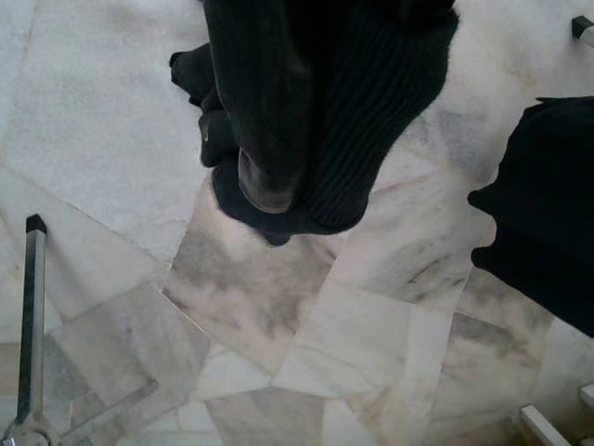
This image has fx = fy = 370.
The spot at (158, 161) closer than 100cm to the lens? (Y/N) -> Y.
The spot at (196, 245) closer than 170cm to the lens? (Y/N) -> Y.
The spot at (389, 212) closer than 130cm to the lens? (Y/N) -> Y.
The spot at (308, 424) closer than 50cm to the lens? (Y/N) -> N.
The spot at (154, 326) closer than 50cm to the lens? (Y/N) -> N.
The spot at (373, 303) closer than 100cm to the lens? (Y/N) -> Y.
